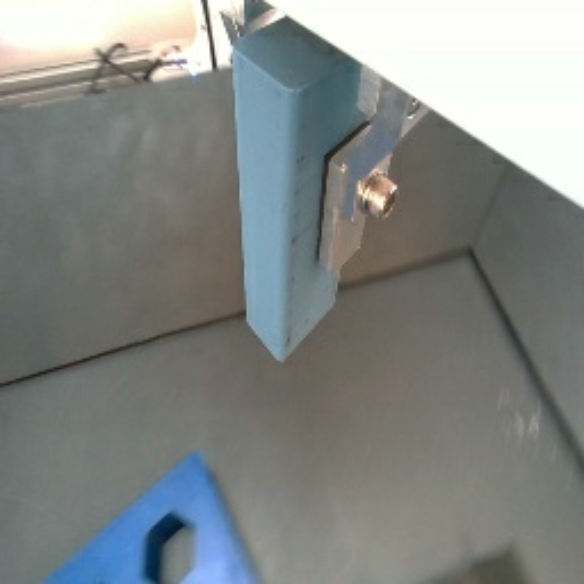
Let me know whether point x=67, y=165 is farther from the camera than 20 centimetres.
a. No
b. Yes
b. Yes
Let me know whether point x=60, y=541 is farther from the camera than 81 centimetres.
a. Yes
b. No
b. No
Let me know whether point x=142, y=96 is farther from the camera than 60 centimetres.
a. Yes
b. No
b. No
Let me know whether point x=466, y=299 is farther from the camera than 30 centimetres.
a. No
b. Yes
b. Yes
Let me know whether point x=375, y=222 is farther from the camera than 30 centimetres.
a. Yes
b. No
a. Yes
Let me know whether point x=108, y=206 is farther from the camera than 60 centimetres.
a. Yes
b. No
b. No
